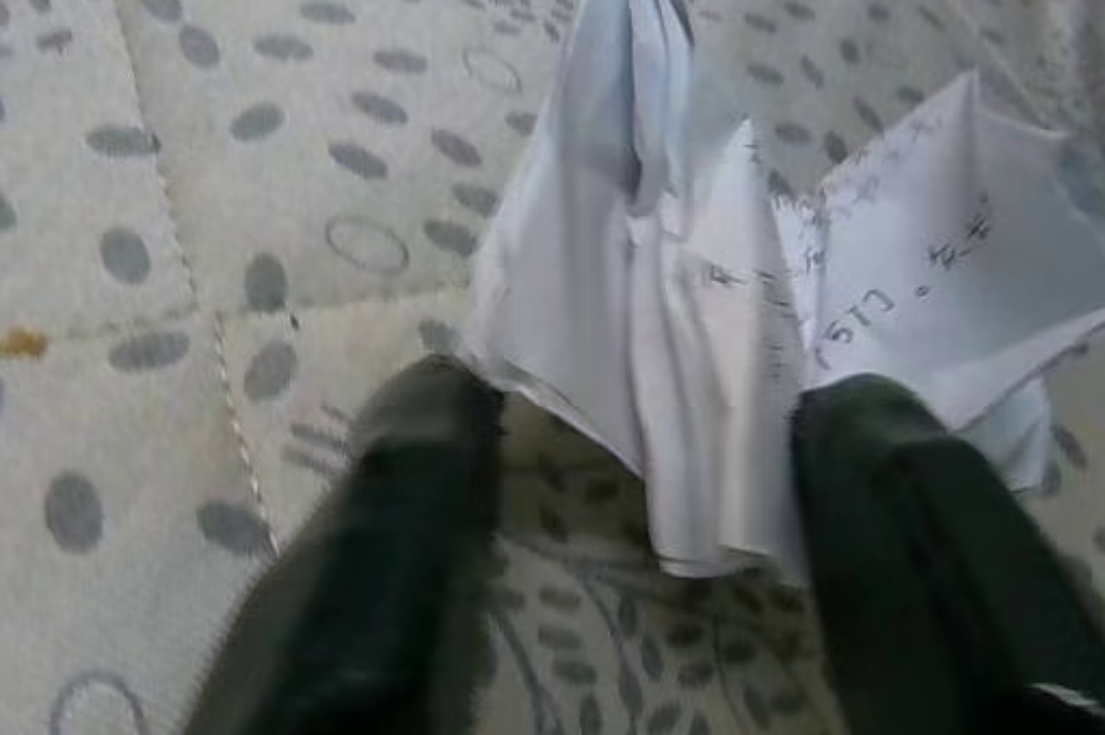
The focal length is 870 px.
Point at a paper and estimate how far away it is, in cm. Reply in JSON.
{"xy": [662, 301], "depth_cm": 10.6}
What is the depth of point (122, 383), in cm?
9.7
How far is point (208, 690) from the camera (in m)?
0.065
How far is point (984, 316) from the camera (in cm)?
11.4
